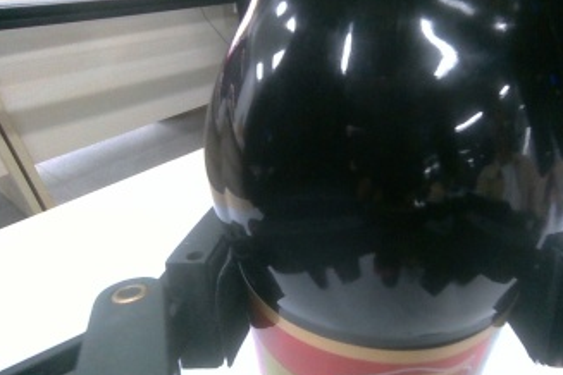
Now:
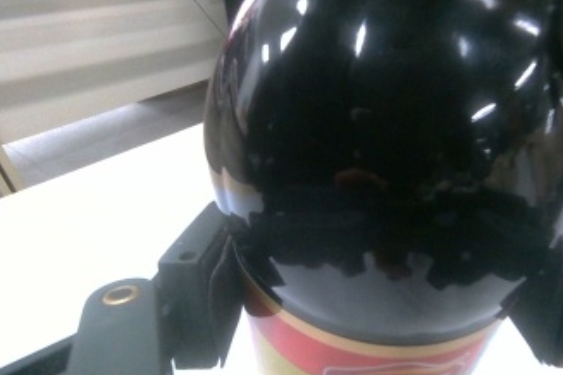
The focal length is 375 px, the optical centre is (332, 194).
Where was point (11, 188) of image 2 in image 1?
[42, 206]
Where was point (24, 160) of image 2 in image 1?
[54, 179]
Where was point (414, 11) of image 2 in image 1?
moved
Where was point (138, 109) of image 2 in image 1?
[158, 128]
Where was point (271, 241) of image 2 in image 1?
on the gripper
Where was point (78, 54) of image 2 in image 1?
[103, 78]
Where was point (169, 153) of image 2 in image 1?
[186, 170]
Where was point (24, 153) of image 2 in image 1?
[54, 173]
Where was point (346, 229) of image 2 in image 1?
moved
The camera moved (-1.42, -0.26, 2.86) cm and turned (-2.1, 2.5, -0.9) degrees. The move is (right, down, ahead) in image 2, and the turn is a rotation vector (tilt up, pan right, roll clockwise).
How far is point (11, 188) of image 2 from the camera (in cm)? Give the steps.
Same point in image 1: (42, 206)
Lens distortion: small
With the camera's turn undone = (42, 206) rotated by (2.1, -2.5, 0.9) degrees = (15, 188)
Shift in x = 15 − 11 = 4 px, too small to triangulate
Depth by eye ≈ 110.3 cm
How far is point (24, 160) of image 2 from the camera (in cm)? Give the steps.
Same point in image 1: (54, 179)
Lens distortion: small
With the camera's turn undone = (54, 179) rotated by (2.1, -2.5, 0.9) degrees = (27, 160)
Shift in x = 27 − 24 = 3 px, too small to triangulate
Depth by eye ≈ 126.9 cm
